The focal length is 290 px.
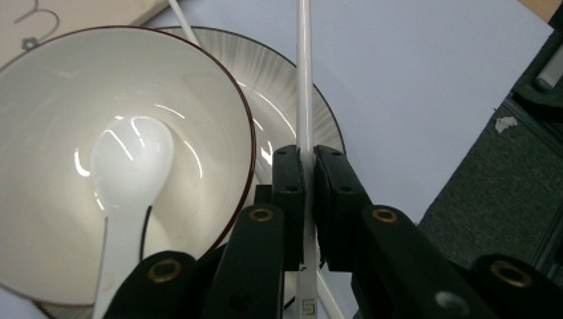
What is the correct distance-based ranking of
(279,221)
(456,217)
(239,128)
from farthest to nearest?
(456,217), (239,128), (279,221)

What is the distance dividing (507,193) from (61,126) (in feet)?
3.856

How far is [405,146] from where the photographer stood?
21.4 cm

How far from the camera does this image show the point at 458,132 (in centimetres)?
22.3

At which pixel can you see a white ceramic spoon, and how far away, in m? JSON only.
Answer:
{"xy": [129, 165], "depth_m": 0.152}

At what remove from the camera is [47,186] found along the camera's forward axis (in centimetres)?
13.5

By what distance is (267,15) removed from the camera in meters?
0.232

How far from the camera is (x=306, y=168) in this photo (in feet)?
0.362

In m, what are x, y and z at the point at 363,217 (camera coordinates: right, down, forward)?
(0.020, 0.014, 0.071)

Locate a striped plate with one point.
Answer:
(292, 100)

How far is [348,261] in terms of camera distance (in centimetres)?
8.0

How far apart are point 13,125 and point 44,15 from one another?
0.429ft

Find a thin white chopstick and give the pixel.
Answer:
(304, 73)

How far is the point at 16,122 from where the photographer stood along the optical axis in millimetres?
127

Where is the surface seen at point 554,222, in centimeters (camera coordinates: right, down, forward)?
(89.2, 20.6, 93.6)

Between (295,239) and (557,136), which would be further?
(557,136)

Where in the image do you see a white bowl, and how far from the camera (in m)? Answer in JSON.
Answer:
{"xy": [60, 85], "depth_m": 0.133}

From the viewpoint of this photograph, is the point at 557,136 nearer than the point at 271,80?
No

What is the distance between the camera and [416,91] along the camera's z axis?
0.752ft

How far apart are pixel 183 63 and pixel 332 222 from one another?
0.105 meters

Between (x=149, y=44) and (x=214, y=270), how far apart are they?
114 millimetres
